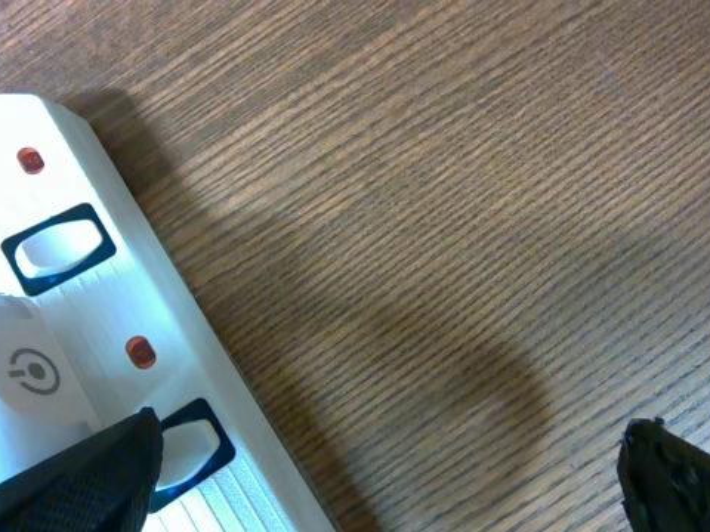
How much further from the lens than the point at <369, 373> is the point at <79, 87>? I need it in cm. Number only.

2.4

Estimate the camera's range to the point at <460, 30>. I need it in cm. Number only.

13.1

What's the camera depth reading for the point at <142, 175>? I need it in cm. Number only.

14.0

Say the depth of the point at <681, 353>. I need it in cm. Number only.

11.1

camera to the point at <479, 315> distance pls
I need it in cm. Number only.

12.1

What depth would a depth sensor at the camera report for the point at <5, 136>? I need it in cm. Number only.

12.0

